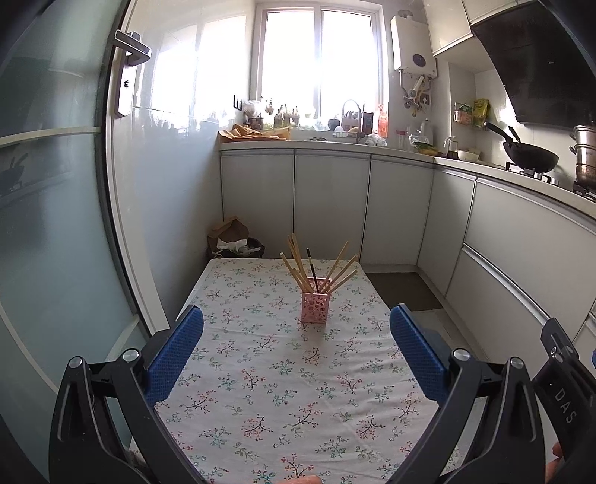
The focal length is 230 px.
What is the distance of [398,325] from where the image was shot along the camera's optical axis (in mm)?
100

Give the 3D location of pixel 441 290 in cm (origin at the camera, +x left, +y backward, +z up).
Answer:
(-77.6, -104.9, -25.4)

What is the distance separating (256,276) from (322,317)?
0.996 feet

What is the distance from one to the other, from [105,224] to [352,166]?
1.107 meters

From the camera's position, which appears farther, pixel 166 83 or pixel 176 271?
pixel 176 271

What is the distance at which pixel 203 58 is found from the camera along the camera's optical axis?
0.695 meters

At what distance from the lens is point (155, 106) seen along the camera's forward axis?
0.495m

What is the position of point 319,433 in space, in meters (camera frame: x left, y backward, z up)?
(-0.037, -0.298, -0.330)

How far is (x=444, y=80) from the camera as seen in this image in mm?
1109

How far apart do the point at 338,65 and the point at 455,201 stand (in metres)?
1.412

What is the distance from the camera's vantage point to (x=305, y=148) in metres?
1.100

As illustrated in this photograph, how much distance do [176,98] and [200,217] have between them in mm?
524

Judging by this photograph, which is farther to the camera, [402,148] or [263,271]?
[402,148]

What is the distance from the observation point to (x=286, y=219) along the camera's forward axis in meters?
1.250

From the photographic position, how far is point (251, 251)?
1023mm

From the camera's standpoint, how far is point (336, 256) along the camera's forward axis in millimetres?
1342

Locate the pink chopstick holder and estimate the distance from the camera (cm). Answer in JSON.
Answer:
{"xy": [316, 306], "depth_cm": 56.2}

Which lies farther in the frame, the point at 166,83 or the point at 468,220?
the point at 468,220
